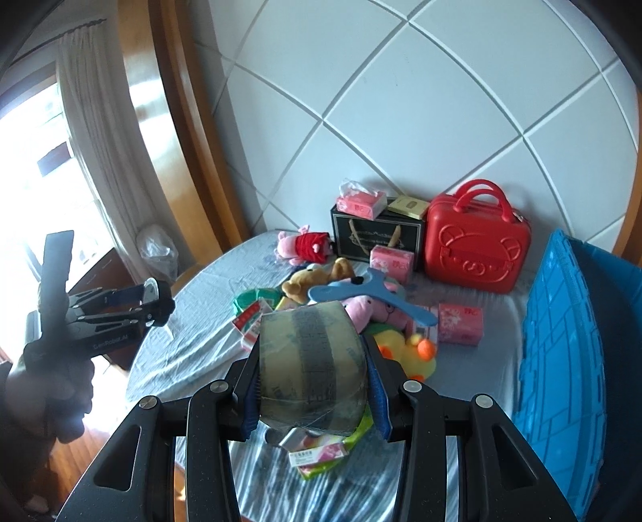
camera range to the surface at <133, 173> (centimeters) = 124.5
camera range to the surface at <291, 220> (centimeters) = 100.0
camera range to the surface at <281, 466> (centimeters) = 37.6
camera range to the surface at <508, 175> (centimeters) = 49.6
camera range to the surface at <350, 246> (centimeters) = 77.2
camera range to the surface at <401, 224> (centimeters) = 63.6
